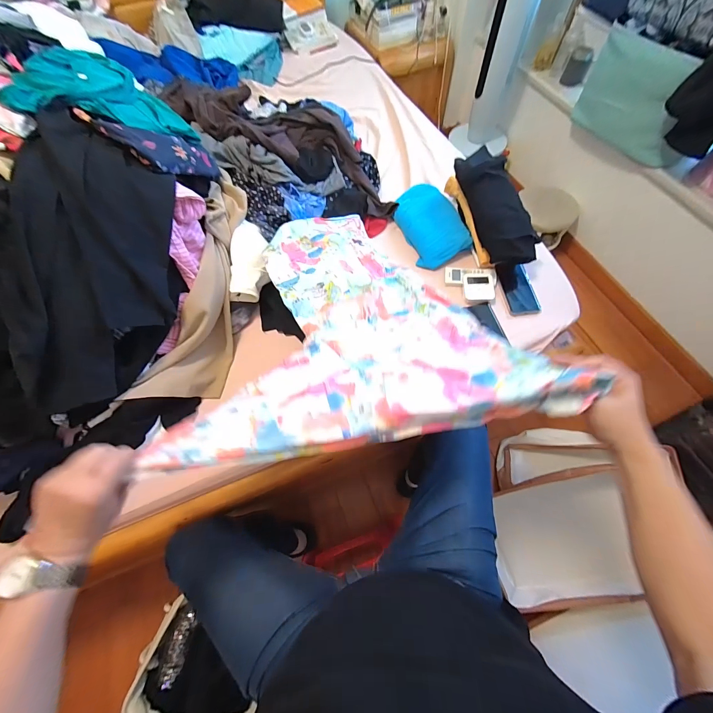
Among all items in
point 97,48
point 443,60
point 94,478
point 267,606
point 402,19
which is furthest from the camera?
point 443,60

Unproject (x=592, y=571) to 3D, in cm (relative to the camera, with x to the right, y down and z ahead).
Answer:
(65.3, 59.5, 83.5)

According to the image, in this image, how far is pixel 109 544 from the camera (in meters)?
0.614

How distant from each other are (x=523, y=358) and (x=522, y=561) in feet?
2.780

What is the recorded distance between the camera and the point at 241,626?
523 millimetres

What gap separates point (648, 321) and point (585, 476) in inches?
28.54

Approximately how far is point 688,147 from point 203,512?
168.7 cm

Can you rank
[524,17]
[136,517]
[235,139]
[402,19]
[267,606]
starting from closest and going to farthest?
1. [267,606]
2. [136,517]
3. [235,139]
4. [524,17]
5. [402,19]

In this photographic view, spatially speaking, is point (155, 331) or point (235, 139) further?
point (235, 139)

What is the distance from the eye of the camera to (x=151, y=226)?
1.835ft

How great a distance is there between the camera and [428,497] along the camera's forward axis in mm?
611

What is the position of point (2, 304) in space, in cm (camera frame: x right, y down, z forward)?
(-55.8, -8.2, 47.5)

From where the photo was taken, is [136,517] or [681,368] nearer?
[136,517]

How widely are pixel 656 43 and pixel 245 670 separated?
1817 mm

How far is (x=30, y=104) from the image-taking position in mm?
504

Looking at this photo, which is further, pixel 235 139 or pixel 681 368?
pixel 681 368

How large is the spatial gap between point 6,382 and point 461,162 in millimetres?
1091

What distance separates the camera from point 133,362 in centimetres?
63.2

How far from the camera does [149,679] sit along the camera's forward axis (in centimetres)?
79.0

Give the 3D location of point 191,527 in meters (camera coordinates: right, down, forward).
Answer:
(-0.333, 0.345, 0.610)

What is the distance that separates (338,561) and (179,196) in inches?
44.01

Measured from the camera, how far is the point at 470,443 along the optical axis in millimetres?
633

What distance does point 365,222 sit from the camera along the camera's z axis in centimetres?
90.0
